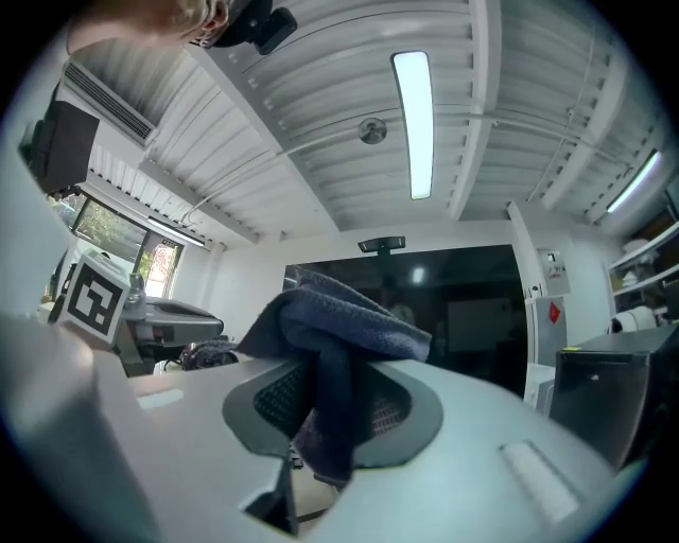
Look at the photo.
**What is the depth value of the cloth near (337, 344)? I need it in centimetres. Round it.**
~9 centimetres

**Could you estimate how far the surface at (272, 378) is from the camera? I need it in centimetres. Round it.**
~6 centimetres

**What depth would a depth sensor at the camera report for the surface at (336, 326)? I need it in centimetres. Round it.**
~9 centimetres

**Estimate the real-world distance between the surface at (311, 355) and the cloth near (337, 344). I need it in centimetres. Round it.**
~2 centimetres

**What's the z-distance of the surface at (316, 364) from the camera? I need it in centimetres. Round it.**
~9 centimetres

